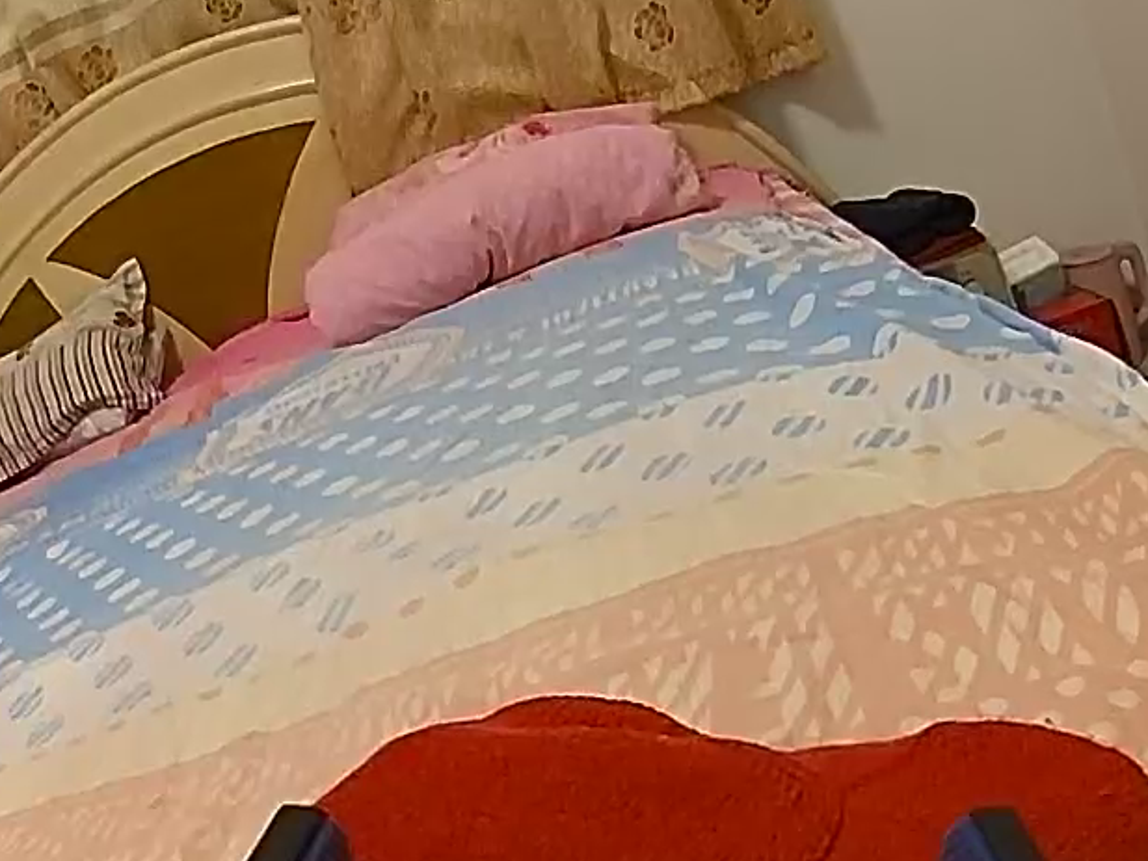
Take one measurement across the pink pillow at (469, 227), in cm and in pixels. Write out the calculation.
Real span ≈ 53.6 cm
Edges: (307, 289), (683, 147)
Span in the image = √((683 − 307)² + (289 − 147)²) = 402 px
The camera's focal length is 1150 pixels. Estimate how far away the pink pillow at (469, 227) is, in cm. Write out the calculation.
Distance from the camera = focal length × real span ÷ span in the image = 1150 × 53.6 ÷ 402 = 153.3 cm
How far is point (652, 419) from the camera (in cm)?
68.8
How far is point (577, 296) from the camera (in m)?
1.174
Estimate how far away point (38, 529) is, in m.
1.194
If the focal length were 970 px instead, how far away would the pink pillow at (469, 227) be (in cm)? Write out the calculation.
Distance from the camera = focal length × real span ÷ span in the image = 970 × 53.6 ÷ 402 = 129.3 cm
